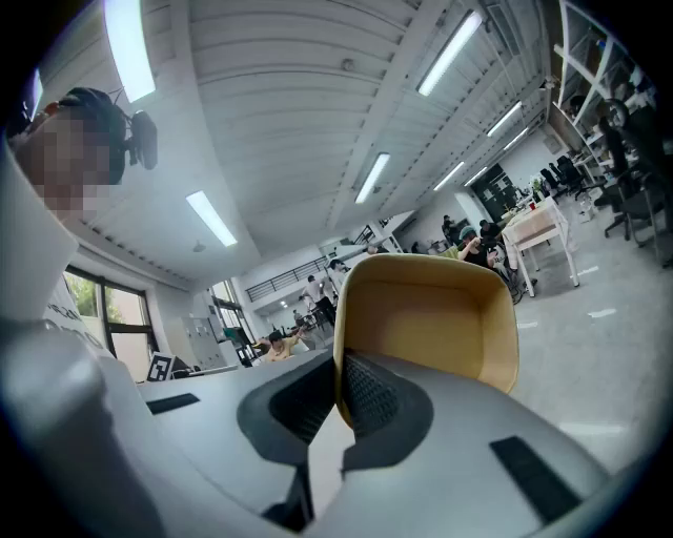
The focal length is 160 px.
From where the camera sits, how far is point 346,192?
284.7 cm

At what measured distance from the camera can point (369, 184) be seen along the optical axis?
8.366 ft

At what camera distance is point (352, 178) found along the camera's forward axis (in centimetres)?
250.6

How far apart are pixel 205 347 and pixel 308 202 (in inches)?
122.69

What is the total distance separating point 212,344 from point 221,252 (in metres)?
1.660

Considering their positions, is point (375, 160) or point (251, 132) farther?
point (375, 160)

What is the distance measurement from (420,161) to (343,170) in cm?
199.1

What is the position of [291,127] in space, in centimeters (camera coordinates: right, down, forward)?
(-53.2, -156.6, 136.4)

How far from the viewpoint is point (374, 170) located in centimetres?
224.6

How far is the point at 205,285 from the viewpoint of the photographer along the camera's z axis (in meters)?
2.868

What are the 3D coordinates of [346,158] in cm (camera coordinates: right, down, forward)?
(9.8, -175.3, 219.3)

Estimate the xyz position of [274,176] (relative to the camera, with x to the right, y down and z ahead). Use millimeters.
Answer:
(-886, -1278, 1892)

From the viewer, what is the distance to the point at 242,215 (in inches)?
87.68

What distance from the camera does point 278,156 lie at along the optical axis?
1632 millimetres

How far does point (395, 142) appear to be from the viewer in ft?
7.313

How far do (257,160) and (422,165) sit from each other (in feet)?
11.796

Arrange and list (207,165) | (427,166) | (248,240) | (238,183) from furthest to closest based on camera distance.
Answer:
(427,166)
(248,240)
(238,183)
(207,165)

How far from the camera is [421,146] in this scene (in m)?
2.538

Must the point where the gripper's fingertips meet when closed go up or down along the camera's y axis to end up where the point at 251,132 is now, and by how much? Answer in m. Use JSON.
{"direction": "up", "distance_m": 1.452}

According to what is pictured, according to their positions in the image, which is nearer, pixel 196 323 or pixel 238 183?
pixel 238 183

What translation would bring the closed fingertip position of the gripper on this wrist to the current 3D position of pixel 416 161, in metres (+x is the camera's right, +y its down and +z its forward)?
(1.714, -2.474, 2.832)

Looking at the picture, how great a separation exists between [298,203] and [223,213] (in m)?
1.316

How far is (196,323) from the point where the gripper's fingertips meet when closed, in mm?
3227

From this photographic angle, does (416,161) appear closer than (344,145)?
No

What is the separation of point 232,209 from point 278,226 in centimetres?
127.5

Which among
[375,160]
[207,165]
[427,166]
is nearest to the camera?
[207,165]

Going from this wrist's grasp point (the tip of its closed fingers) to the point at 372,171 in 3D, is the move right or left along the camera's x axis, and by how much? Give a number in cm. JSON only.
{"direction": "right", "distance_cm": 51.9}
